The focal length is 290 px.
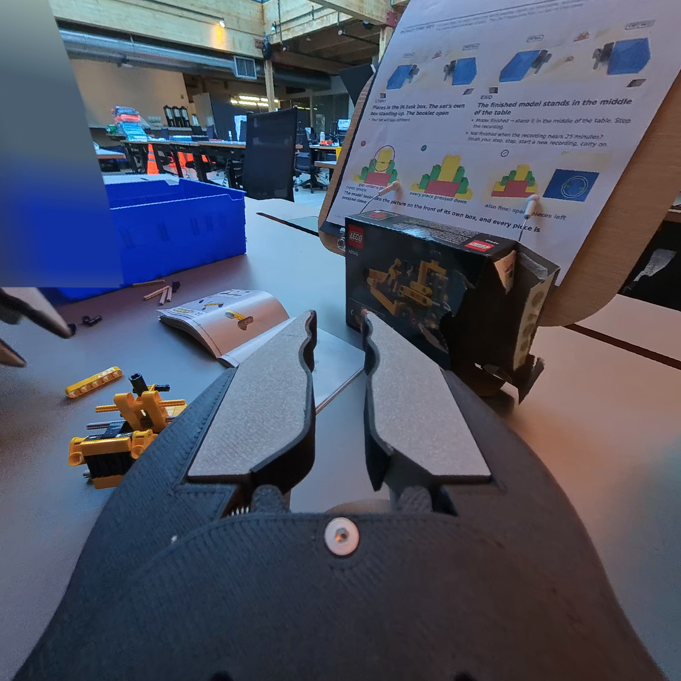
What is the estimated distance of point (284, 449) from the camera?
0.068 meters

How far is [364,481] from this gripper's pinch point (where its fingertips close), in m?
0.113

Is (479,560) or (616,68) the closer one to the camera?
(479,560)

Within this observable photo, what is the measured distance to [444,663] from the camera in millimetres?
38

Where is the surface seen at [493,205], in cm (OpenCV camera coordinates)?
(14.8, -13.1, 27.6)

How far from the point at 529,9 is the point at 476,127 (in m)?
0.105

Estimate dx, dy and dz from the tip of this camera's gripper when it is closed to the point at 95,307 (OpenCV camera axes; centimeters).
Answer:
(-30.5, -2.7, 20.4)

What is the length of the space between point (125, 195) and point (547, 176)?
0.641 m

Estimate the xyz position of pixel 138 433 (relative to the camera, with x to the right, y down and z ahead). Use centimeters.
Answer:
(-11.7, 5.4, 16.6)

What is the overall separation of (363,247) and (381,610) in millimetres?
260

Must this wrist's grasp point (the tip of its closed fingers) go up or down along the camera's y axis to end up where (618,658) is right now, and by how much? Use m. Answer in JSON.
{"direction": "down", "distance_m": 0.059}

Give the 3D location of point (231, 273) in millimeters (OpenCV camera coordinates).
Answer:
(-172, -106, 452)

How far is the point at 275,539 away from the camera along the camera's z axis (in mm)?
49

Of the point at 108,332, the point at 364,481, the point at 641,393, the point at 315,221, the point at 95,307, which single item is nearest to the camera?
the point at 364,481

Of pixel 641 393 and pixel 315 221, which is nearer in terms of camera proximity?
pixel 641 393

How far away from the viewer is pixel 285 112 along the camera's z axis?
142.7 centimetres

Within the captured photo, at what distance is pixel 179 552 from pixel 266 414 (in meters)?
0.035

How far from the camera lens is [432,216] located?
311 mm

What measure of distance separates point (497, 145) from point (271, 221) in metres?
0.566

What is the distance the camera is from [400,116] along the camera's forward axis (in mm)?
335

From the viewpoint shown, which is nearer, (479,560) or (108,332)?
(479,560)

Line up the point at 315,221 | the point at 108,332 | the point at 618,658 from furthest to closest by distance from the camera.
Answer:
the point at 315,221 > the point at 108,332 > the point at 618,658

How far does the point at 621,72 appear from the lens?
22.5cm

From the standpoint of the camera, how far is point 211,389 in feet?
0.282

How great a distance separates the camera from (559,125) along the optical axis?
247 millimetres

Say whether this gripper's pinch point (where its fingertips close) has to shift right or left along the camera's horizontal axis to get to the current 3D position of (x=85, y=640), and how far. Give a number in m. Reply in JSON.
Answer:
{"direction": "left", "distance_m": 0.036}

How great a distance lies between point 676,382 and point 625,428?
0.361ft
